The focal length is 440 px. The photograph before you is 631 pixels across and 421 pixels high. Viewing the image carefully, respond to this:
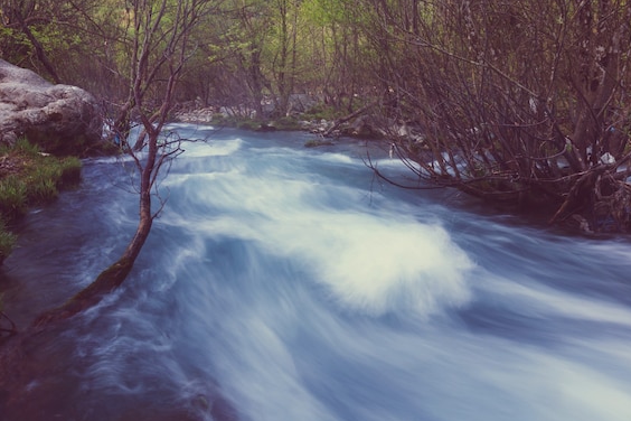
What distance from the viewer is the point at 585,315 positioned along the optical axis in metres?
4.99

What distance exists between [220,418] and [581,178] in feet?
18.4

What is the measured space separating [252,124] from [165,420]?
17359mm

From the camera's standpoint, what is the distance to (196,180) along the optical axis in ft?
33.3

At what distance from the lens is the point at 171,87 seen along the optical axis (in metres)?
5.43

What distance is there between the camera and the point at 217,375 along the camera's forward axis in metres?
3.95

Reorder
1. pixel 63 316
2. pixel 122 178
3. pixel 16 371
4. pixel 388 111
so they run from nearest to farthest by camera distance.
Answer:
pixel 16 371 < pixel 63 316 < pixel 122 178 < pixel 388 111

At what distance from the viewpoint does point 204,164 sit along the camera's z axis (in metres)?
11.9

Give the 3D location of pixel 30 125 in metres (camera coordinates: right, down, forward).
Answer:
(-6.07, -1.80, 9.48)

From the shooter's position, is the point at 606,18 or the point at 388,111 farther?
the point at 388,111

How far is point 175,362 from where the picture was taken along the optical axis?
13.3ft

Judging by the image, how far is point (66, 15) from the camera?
584 inches

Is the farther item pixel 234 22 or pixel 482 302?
pixel 234 22

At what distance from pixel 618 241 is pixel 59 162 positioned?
33.0 ft

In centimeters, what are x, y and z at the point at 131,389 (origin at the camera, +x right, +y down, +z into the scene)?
(-150, 145, 360)

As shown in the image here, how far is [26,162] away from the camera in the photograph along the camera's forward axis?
329 inches

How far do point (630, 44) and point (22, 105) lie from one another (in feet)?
36.6

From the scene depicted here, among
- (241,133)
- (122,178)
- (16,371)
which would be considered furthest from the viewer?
(241,133)

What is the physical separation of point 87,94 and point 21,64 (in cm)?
579

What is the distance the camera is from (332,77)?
20668 mm

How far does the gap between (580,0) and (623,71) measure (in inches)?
42.5

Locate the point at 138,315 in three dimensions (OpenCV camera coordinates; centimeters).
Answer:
(-188, 111, 468)

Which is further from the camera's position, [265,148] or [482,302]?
[265,148]
